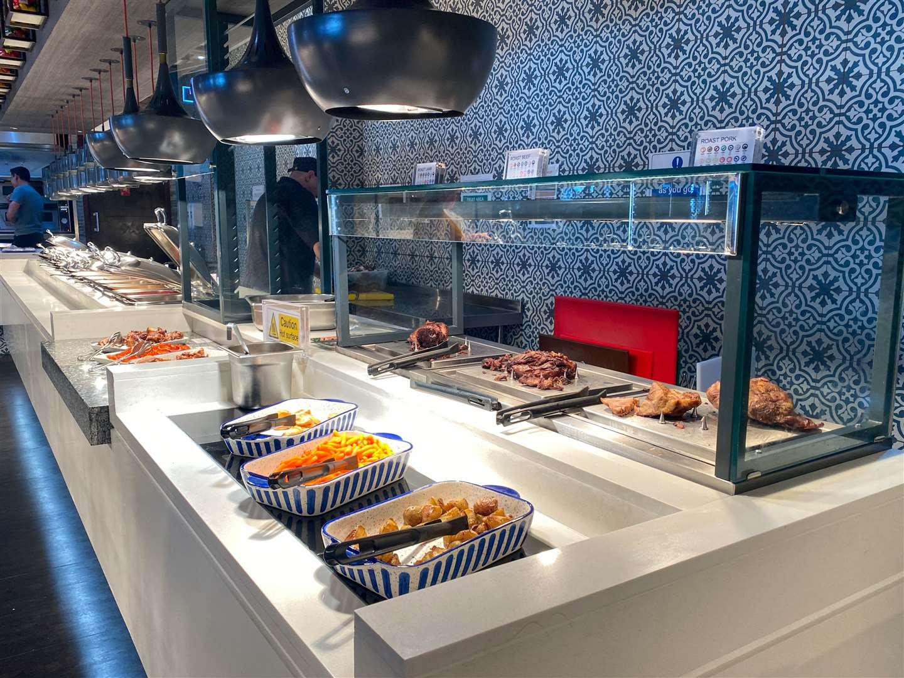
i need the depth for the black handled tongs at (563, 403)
91.4 inches
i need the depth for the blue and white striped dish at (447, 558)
71.9 inches
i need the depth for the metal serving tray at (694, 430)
84.6 inches
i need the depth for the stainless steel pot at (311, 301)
145.7 inches
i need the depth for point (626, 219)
81.8 inches
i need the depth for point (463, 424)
92.6 inches
